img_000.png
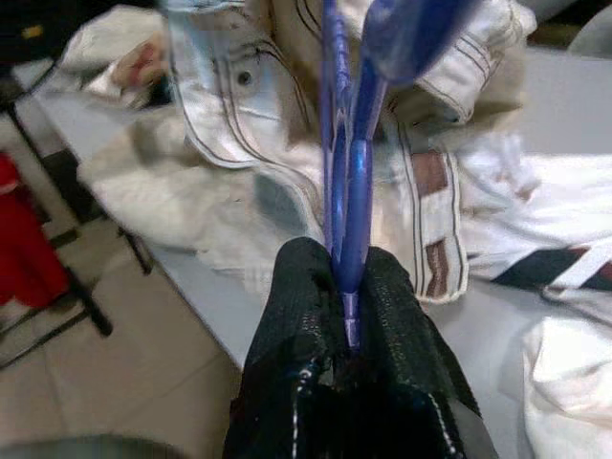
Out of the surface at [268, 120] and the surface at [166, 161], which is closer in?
the surface at [268, 120]
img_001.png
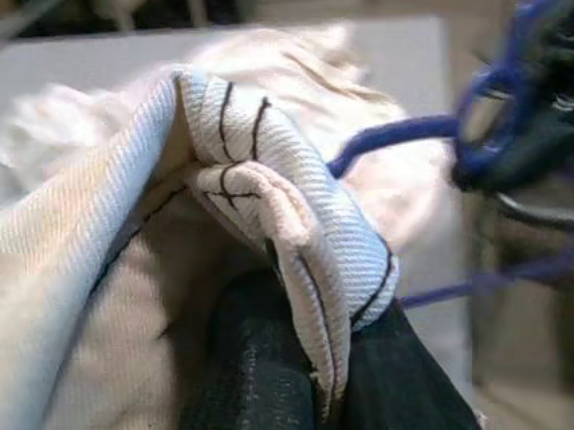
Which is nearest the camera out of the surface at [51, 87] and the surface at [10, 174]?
the surface at [10, 174]
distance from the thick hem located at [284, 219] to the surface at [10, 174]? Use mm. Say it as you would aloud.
five hundred ninety-one millimetres
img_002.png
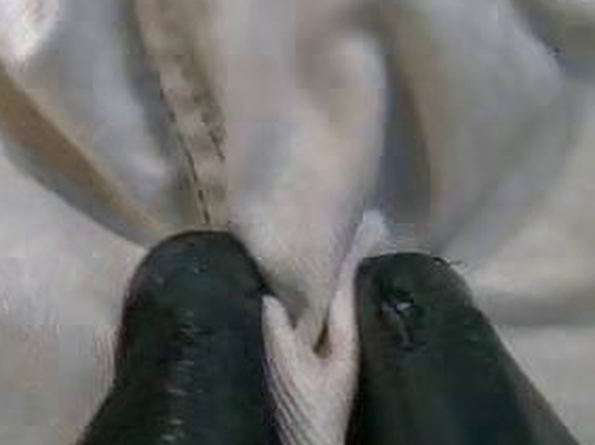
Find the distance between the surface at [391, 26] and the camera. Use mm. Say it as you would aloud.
ninety-two millimetres
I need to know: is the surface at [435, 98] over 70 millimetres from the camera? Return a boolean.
true
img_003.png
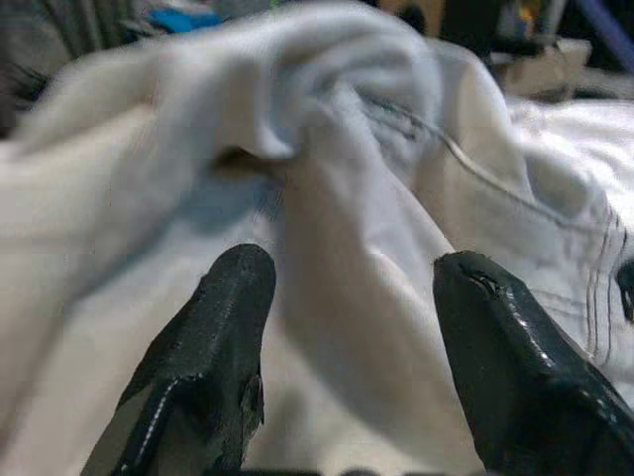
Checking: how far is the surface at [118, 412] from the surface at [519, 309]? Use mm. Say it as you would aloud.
sixty-seven millimetres
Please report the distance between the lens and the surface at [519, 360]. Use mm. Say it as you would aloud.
sixty-two millimetres
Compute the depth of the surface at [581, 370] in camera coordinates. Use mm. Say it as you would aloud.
sixty millimetres
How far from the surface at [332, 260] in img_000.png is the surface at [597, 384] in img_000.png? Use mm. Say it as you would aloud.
one hundred ninety-seven millimetres
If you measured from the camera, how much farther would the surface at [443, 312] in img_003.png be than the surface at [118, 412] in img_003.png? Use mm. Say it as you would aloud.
thirty-three millimetres
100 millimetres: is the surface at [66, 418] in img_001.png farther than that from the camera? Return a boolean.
false
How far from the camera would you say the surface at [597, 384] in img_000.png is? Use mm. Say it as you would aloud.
one hundred ninety-seven millimetres
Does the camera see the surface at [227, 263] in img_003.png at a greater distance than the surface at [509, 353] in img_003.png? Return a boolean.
true
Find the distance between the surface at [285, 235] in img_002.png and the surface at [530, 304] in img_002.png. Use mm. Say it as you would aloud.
thirty-seven millimetres
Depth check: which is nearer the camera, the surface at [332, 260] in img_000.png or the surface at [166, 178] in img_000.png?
the surface at [332, 260] in img_000.png
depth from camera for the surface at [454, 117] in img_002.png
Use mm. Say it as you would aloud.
ninety-seven millimetres
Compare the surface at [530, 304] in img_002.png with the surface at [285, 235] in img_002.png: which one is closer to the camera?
the surface at [285, 235] in img_002.png
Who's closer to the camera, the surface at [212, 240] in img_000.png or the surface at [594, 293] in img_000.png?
the surface at [594, 293] in img_000.png
